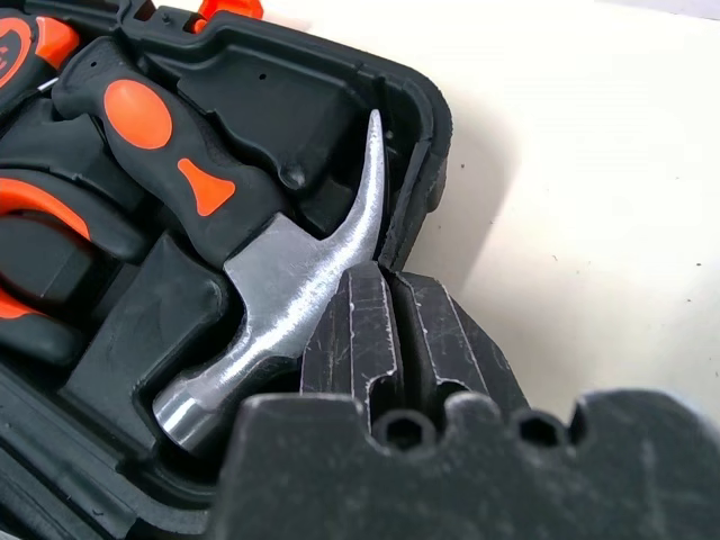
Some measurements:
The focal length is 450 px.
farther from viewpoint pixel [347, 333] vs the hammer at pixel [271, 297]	hammer at pixel [271, 297]
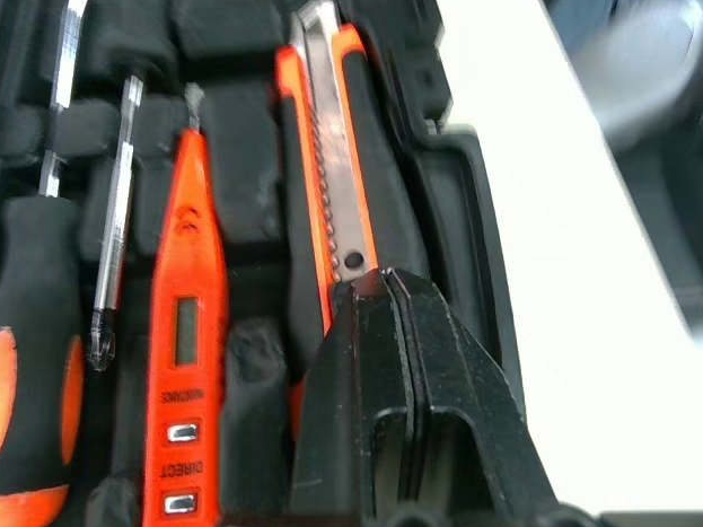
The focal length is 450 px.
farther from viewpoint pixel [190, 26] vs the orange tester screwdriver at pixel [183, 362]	pixel [190, 26]
